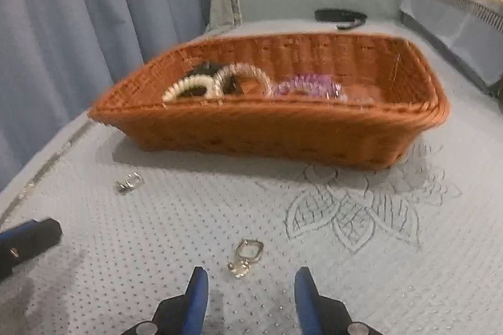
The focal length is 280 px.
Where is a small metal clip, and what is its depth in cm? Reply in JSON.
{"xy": [248, 253], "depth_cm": 15.8}
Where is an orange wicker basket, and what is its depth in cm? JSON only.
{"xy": [391, 82], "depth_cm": 24.2}
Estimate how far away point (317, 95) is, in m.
0.202
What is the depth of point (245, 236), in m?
0.168
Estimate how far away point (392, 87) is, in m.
0.238
